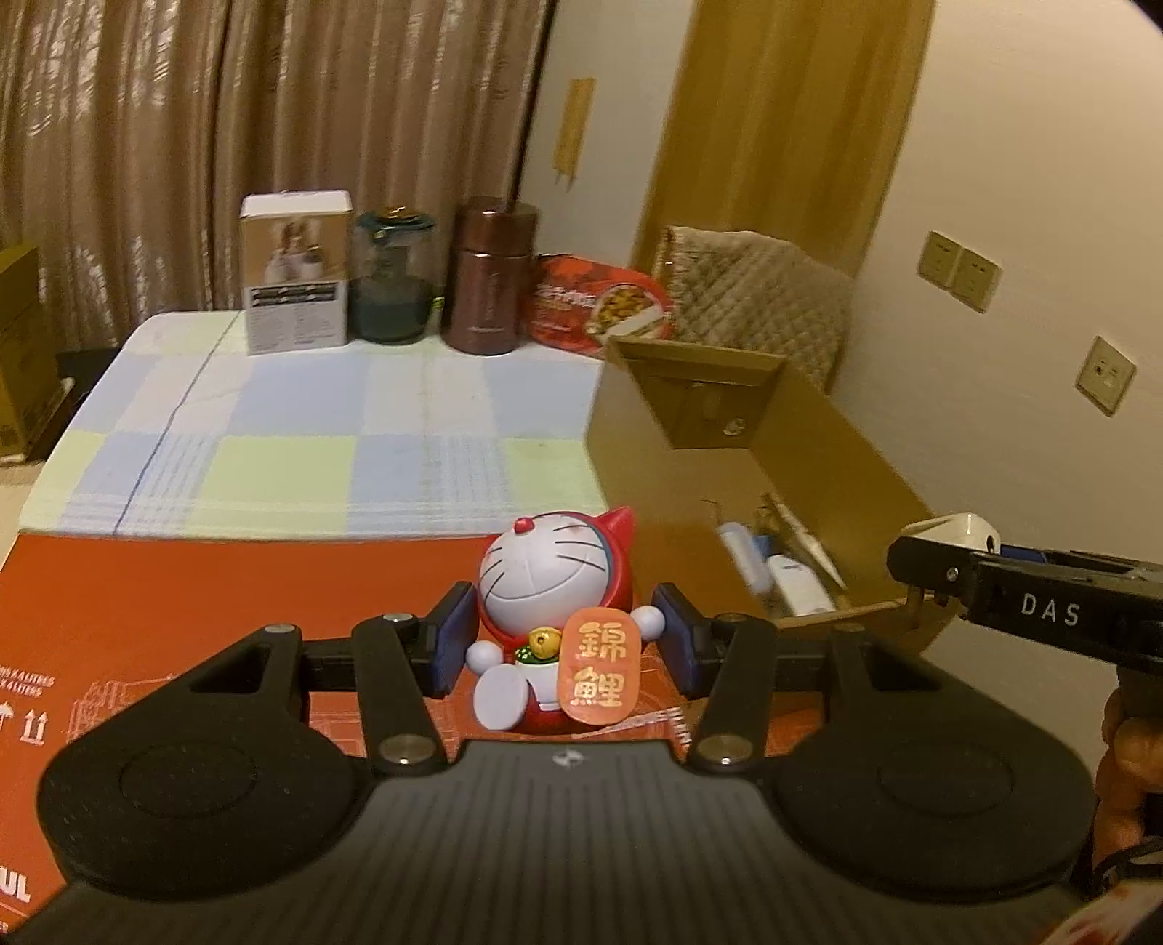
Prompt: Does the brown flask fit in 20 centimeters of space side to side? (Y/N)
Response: Y

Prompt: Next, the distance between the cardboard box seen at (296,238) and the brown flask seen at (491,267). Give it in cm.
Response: roughly 23.9 centimeters

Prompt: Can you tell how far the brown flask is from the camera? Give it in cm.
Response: roughly 63.1 centimeters

